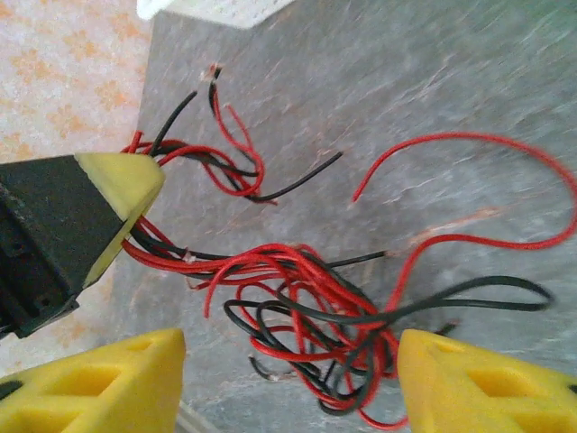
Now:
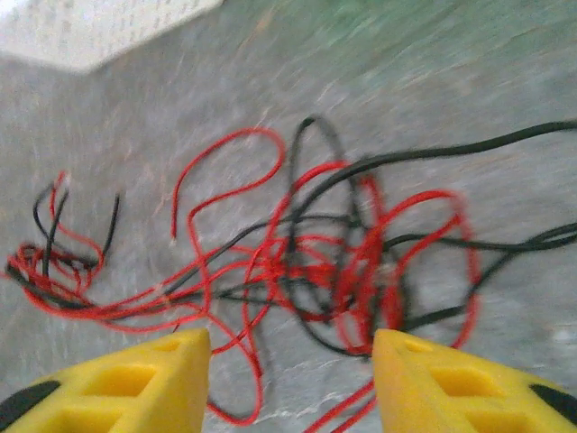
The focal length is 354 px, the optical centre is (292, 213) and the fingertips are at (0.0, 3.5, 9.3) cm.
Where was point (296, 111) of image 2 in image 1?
[489, 56]
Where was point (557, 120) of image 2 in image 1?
out of view
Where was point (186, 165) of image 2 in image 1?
[347, 120]
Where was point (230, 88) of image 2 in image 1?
[404, 34]
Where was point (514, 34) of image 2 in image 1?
out of view
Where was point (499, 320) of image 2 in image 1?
out of view
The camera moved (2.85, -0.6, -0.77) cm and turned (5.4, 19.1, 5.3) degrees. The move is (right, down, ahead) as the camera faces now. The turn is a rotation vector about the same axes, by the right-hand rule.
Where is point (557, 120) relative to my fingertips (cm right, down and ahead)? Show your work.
Match in image 1: out of view, so can't triangulate
Estimated depth ≈ 16.0 cm
Right of the camera ≈ 12.2 cm
Down from the camera ≈ -4.3 cm
From the fingertips = (right, down, depth) - fingertips = (12.2, -4.3, 16.0) - (0.0, 3.5, 9.3) = (12.2, -7.8, 6.7) cm
Would the fingertips close on that exact spot? no
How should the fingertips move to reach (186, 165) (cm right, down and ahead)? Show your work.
Match in image 1: (347, 120)
Lens distortion: small
With the camera's turn undone = (347, 120) rotated by (-5.4, -19.1, -5.3) degrees = (221, 155)
Parallax in x = 221 - 186 = 35 px
Pixels from centre = 221 - 292 = -71 px
Depth = (focal length × move right - pixels from centre × move ahead) / parallax = (354 × 2.85 - (-71) × (-0.77)) / 35 = (1008.9 - 54.67) / 35 = 954.23 / 35 = 27.3 cm
Right of the camera = (x - centre x) × depth / focal length = (186 - 292) × 27.3 / 354 = -8.2 cm
Down from the camera = (y - centre y) × depth / focal length = (165 - 213) × 27.3 / 354 = -3.7 cm
From the fingertips = (right, down, depth) - fingertips = (-8.2, -3.7, 27.3) - (0.0, 3.5, 9.3) = (-8.2, -7.2, 18.0) cm
Would the fingertips close on that exact spot? no
